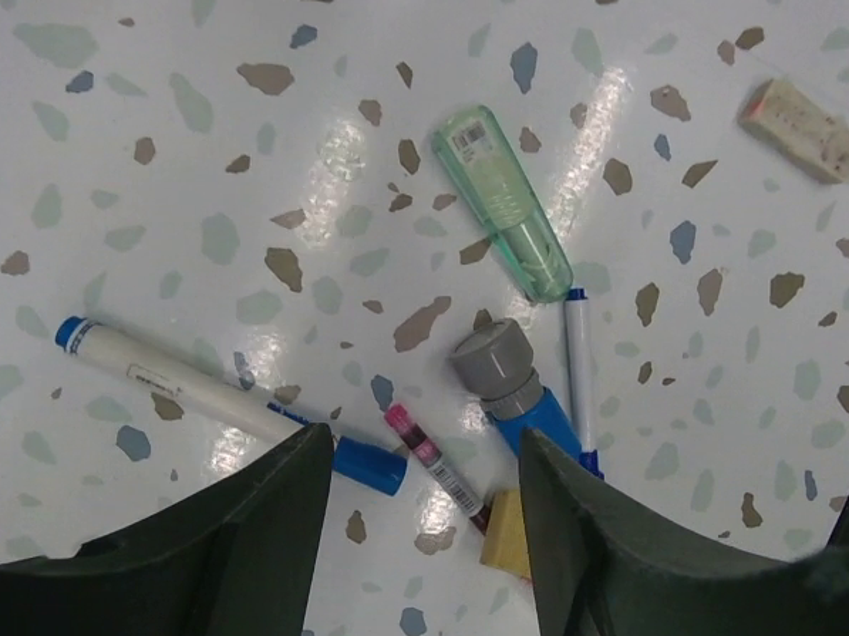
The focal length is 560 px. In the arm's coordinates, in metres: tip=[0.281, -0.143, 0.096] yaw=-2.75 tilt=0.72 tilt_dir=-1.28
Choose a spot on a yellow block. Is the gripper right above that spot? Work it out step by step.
Yellow block: at (505, 532)
Spot straight below the gripper: (413, 374)
Offset right in the picture ≈ 0.037 m
Offset up in the picture ≈ -0.064 m
Picture right, in the arm's axes = (cos(yaw), sin(yaw)) = (cos(-2.75), sin(-2.75)) = (-0.924, -0.382)
Picture up, in the arm's axes = (-sin(yaw), cos(yaw)) = (0.382, -0.924)
Move = offset right * picture right + offset up * picture up = 0.037 * (-0.924, -0.382) + (-0.064) * (0.382, -0.924) = (-0.059, 0.045) m
Target = tip + move = (0.281, -0.143) + (-0.059, 0.045) = (0.222, -0.098) m
Length of the move = sqrt((-0.059)^2 + 0.045^2) = 0.074 m
Lined up (within 0.02 m)? 0.074 >= 0.02, so no
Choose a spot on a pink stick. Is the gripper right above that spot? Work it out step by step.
Pink stick: at (434, 458)
Spot straight below the gripper: (413, 374)
Offset right in the picture ≈ 0.008 m
Offset up in the picture ≈ -0.035 m
Picture right, in the arm's axes = (cos(yaw), sin(yaw)) = (cos(-2.75), sin(-2.75)) = (-0.924, -0.382)
Picture up, in the arm's axes = (-sin(yaw), cos(yaw)) = (0.382, -0.924)
Move = offset right * picture right + offset up * picture up = 0.008 * (-0.924, -0.382) + (-0.035) * (0.382, -0.924) = (-0.021, 0.029) m
Target = tip + move = (0.281, -0.143) + (-0.021, 0.029) = (0.260, -0.114) m
Length of the move = sqrt((-0.021)^2 + 0.029^2) = 0.036 m
Lined up (within 0.02 m)? 0.036 >= 0.02, so no
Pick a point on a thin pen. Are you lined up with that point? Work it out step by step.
Thin pen: at (578, 363)
Spot straight below the gripper: (413, 374)
Offset right in the picture ≈ 0.072 m
Offset up in the picture ≈ 0.004 m
Picture right, in the arm's axes = (cos(yaw), sin(yaw)) = (cos(-2.75), sin(-2.75)) = (-0.924, -0.382)
Picture up, in the arm's axes = (-sin(yaw), cos(yaw)) = (0.382, -0.924)
Move = offset right * picture right + offset up * picture up = 0.072 * (-0.924, -0.382) + 0.004 * (0.382, -0.924) = (-0.065, -0.031) m
Target = tip + move = (0.281, -0.143) + (-0.065, -0.031) = (0.216, -0.174) m
Length of the move = sqrt((-0.065)^2 + (-0.031)^2) = 0.072 m
Lined up (within 0.02 m)? 0.072 >= 0.02, so no
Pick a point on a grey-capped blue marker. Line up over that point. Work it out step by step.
Grey-capped blue marker: at (511, 376)
Spot straight below the gripper: (413, 374)
Offset right in the picture ≈ 0.037 m
Offset up in the picture ≈ 0.003 m
Picture right, in the arm's axes = (cos(yaw), sin(yaw)) = (cos(-2.75), sin(-2.75)) = (-0.924, -0.382)
Picture up, in the arm's axes = (-sin(yaw), cos(yaw)) = (0.382, -0.924)
Move = offset right * picture right + offset up * picture up = 0.037 * (-0.924, -0.382) + 0.003 * (0.382, -0.924) = (-0.033, -0.017) m
Target = tip + move = (0.281, -0.143) + (-0.033, -0.017) = (0.248, -0.160) m
Length of the move = sqrt((-0.033)^2 + (-0.017)^2) = 0.037 m
Already lined up (within 0.02 m)? 0.037 >= 0.02, so no
